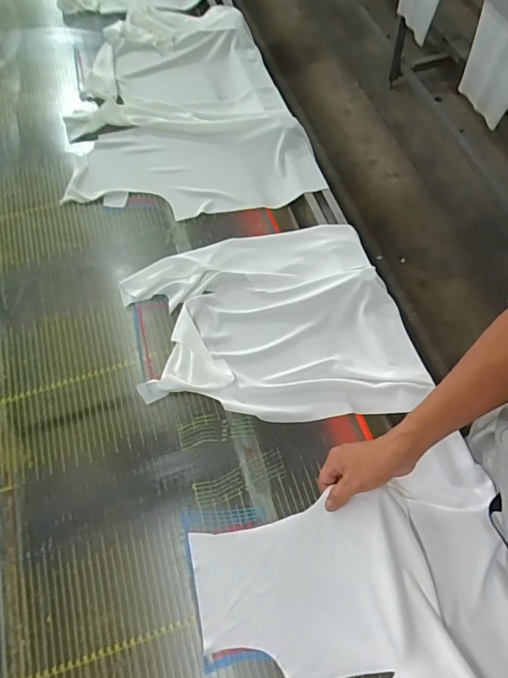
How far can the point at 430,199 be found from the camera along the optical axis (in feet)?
6.027

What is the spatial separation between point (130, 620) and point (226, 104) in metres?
0.971

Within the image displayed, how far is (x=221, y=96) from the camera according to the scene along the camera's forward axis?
98.6cm

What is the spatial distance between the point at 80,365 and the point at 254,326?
29.4 cm

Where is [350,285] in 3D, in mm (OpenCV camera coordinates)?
(158, -86, 707)

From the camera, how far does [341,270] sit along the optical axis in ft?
2.411

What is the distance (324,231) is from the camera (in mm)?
781

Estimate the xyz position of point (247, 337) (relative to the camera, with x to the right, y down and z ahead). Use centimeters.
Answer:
(-0.9, -0.1, 73.0)

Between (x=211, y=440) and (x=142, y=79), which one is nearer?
(x=211, y=440)

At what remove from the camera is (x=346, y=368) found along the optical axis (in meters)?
0.678

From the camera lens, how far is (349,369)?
0.676 metres

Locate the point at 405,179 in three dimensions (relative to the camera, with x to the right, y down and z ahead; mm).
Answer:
(661, -689, 1890)

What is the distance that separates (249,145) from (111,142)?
0.965 ft

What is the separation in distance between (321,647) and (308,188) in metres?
0.746

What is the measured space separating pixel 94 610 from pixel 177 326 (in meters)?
0.420

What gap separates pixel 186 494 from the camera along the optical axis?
24.43 inches

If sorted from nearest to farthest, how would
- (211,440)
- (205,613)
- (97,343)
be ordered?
1. (205,613)
2. (211,440)
3. (97,343)

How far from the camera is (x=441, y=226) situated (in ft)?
5.800

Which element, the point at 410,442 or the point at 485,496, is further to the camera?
the point at 485,496

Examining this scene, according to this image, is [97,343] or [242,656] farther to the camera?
[97,343]

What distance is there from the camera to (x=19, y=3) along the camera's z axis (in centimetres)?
121.1

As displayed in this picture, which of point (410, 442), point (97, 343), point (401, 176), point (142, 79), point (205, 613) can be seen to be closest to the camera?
point (410, 442)

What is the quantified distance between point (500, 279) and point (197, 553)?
151.6 cm
